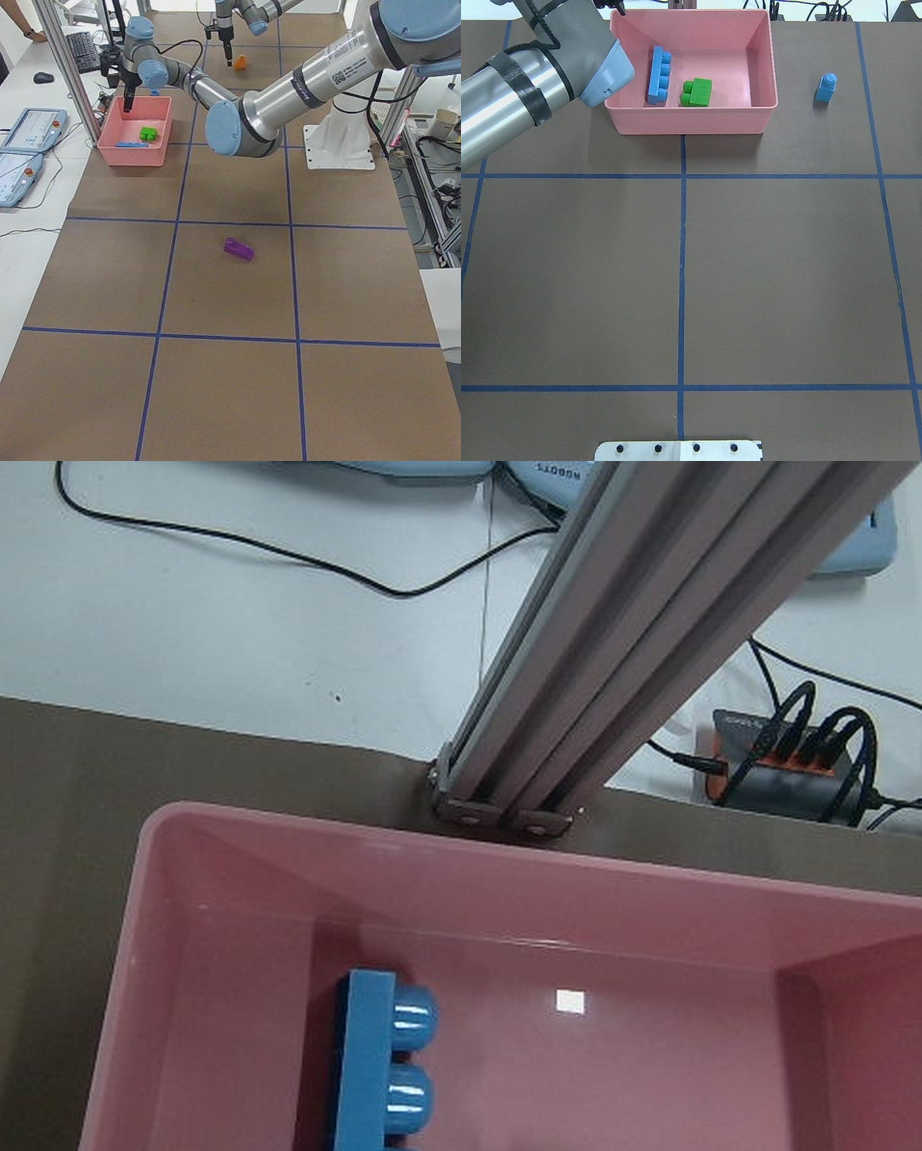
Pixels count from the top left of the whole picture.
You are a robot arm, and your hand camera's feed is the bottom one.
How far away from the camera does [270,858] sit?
1.084 ft

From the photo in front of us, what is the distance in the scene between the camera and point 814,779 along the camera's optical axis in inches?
22.64

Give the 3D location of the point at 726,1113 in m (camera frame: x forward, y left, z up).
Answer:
(0.404, -0.121, -0.141)

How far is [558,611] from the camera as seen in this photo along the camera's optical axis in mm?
267

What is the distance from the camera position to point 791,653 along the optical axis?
657 millimetres

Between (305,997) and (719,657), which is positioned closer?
(719,657)

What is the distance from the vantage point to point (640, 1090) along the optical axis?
0.399 m

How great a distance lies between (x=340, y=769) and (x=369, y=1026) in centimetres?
12.9

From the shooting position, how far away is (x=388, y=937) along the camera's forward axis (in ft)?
1.308

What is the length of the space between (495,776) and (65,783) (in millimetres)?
192

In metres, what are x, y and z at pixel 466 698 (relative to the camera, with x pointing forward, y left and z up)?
(0.581, -0.004, 0.070)

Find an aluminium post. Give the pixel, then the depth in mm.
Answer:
[668, 600], 260 mm

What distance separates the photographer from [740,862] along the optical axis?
455mm

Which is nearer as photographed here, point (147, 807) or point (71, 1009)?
point (71, 1009)

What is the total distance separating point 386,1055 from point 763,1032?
18.9 cm

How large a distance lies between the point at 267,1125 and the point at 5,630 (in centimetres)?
35.2

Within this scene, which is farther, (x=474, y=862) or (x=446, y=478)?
(x=446, y=478)

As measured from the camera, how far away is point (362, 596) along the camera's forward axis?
1.944 ft
